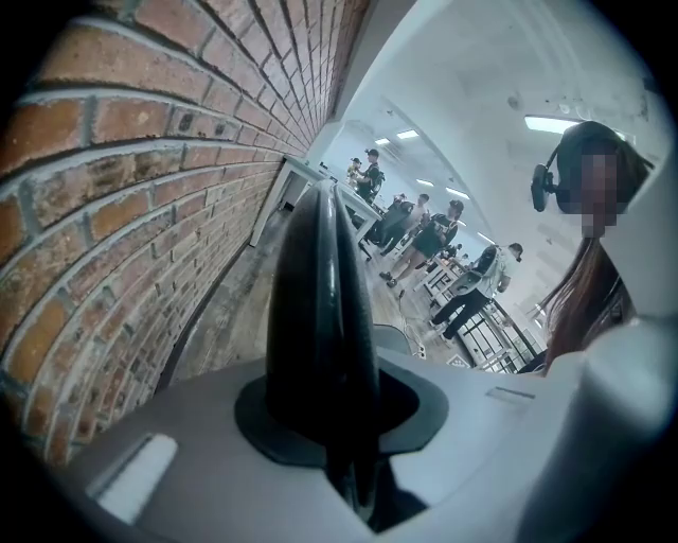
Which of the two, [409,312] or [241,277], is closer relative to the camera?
[241,277]

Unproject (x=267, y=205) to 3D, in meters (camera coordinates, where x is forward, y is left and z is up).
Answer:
(1.058, 0.513, 0.451)

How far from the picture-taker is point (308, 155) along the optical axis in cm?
182.1

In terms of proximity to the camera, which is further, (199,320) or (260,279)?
(260,279)

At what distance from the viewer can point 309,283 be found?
7.6 cm

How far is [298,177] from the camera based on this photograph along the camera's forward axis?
1979mm

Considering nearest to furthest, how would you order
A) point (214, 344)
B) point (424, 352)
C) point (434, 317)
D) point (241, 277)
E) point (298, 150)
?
point (214, 344)
point (241, 277)
point (298, 150)
point (424, 352)
point (434, 317)

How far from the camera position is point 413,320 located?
6.481 feet

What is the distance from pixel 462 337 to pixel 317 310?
3634 millimetres

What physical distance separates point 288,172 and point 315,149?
1.25 metres

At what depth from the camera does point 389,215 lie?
7.928 ft

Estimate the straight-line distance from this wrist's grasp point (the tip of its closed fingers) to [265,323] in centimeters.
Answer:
87.3

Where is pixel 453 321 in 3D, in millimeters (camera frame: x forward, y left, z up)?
(2010, -1715, -809)

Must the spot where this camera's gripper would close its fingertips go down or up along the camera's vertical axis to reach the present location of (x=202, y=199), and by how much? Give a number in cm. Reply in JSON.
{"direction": "up", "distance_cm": 22.5}

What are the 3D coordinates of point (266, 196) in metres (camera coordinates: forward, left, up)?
(1.020, 0.508, 0.500)

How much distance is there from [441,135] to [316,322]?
3134 millimetres

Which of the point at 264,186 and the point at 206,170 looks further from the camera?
the point at 264,186

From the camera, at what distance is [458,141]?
1.81 metres

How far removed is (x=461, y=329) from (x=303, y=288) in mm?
3753

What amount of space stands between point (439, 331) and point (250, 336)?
2596 millimetres

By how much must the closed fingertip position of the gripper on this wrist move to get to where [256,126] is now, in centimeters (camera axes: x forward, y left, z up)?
(24.1, 25.0, 47.1)

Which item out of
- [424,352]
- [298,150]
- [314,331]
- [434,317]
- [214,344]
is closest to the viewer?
[314,331]

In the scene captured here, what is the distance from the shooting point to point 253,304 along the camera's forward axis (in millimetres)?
870

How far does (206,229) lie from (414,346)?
1.93m

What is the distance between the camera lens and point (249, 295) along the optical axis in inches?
35.28

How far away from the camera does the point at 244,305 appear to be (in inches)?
32.44

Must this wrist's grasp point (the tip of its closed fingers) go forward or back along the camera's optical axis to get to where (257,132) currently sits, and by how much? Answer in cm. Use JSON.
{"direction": "forward", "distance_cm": 26.8}
